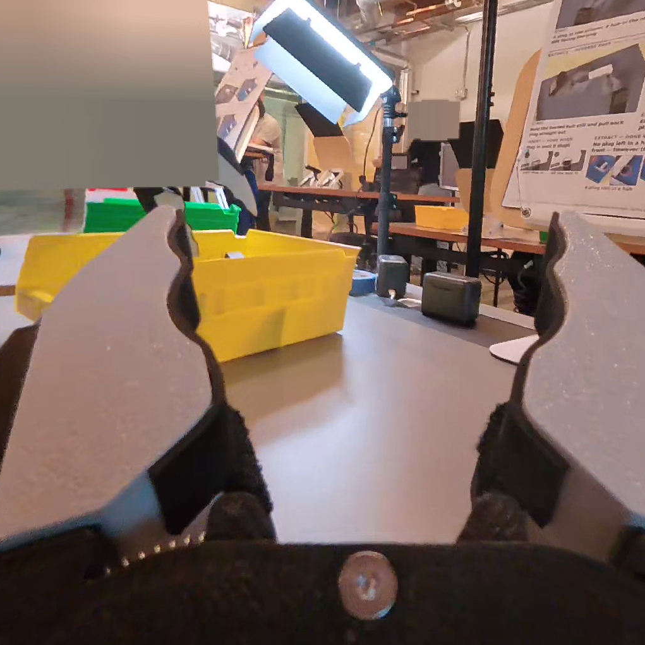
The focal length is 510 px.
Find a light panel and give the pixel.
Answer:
(326, 54)

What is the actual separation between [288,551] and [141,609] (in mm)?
14

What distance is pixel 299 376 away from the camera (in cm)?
48.7

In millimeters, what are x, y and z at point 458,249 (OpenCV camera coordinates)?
(671, -371, 2408)

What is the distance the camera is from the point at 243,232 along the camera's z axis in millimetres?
1614

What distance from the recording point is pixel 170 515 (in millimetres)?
76

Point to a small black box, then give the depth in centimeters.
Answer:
(450, 294), 68.7 centimeters

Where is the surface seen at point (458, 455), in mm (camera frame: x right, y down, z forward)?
(95, 86, 361)

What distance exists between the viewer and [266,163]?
14.393 ft

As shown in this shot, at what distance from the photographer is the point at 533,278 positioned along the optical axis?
6.320ft

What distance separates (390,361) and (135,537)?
0.477 m

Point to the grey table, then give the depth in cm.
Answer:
[384, 402], 43.9 cm

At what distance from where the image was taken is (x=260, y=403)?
430 mm

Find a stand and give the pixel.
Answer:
(490, 71)

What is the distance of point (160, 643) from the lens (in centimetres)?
5.3

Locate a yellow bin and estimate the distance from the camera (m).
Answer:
[273,292], 0.522 m

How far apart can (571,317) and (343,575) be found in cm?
5.7

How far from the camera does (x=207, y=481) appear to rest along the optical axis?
0.260ft
